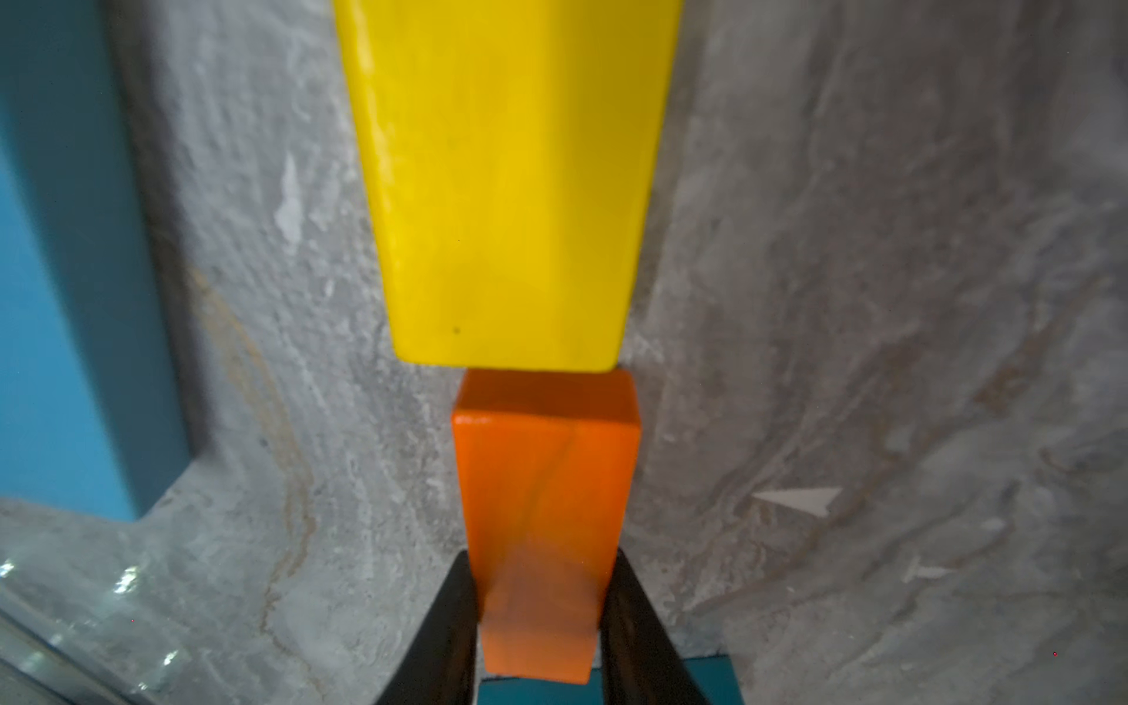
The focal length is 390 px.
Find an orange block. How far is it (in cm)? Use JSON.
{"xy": [546, 429], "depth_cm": 5.9}
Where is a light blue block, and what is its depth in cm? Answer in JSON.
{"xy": [91, 424], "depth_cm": 6.1}
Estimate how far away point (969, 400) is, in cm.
7.3
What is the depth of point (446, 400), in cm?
7.5
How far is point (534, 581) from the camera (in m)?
0.079
